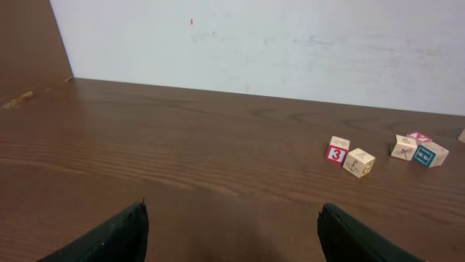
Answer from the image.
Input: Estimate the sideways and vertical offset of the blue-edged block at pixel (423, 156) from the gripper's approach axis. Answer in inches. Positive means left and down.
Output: (-12.4, 5.3)
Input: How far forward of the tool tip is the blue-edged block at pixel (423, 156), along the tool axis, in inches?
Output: 10.2
